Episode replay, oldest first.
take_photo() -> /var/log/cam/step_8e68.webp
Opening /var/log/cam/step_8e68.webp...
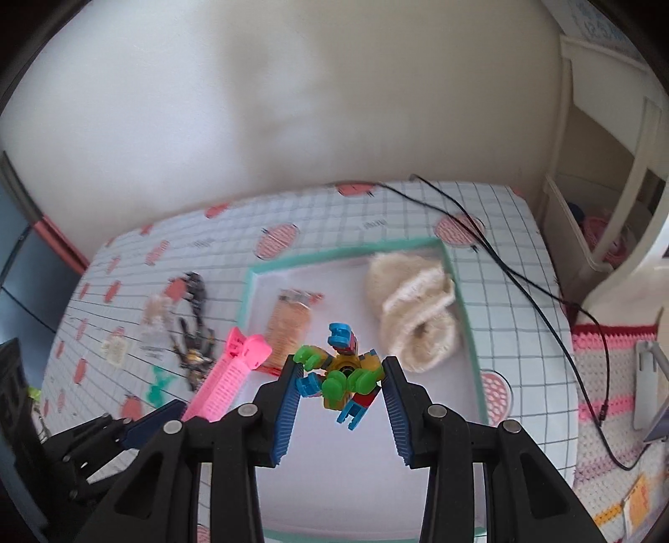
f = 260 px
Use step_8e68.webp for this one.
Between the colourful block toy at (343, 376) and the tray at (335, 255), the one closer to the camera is the colourful block toy.
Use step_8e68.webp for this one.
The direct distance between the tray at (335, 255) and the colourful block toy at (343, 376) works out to 8 inches.
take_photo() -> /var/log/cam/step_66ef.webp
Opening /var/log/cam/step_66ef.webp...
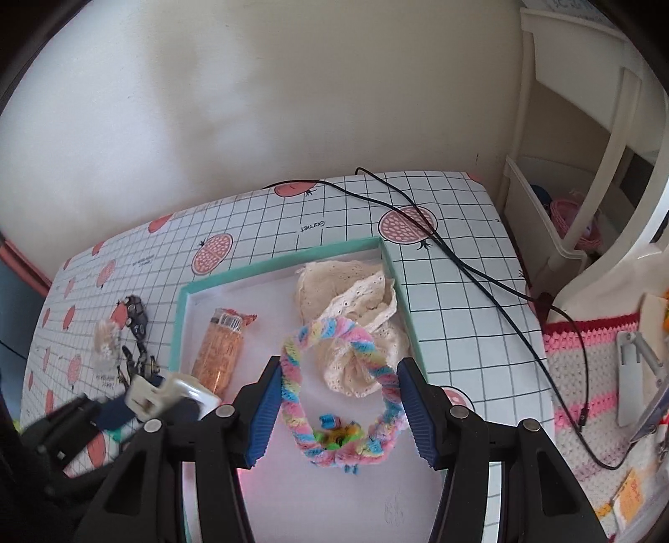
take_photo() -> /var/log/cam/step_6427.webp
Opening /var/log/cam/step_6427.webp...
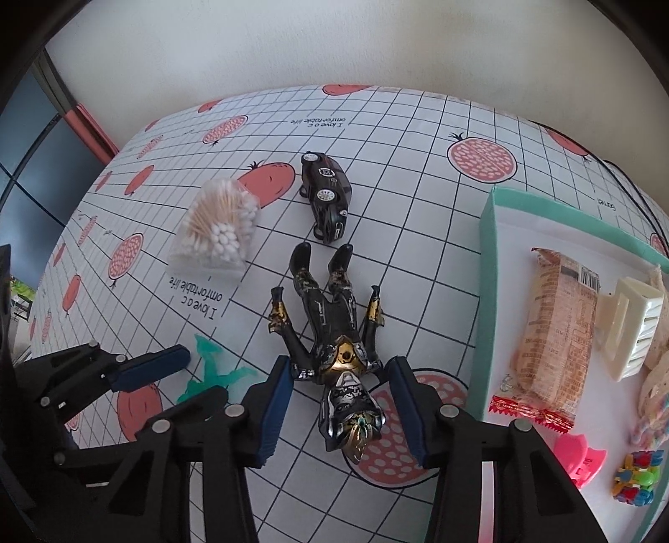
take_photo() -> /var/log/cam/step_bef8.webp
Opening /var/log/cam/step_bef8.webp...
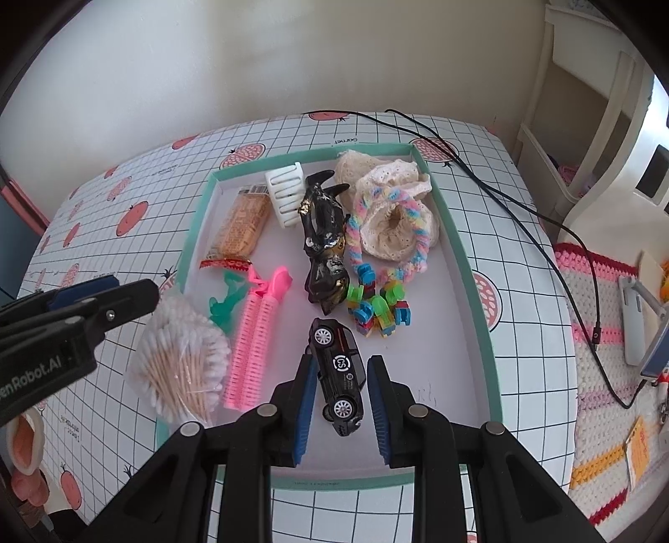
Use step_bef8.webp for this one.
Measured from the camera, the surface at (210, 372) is 5 inches away.
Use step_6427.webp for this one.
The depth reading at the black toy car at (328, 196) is 5 inches.
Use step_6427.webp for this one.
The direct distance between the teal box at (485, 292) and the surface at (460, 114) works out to 9 inches.
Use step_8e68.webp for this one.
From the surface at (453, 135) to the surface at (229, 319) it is 18 inches.
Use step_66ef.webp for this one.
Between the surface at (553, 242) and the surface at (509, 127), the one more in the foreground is the surface at (553, 242).
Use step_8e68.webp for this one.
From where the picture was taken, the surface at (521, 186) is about 15 inches away.
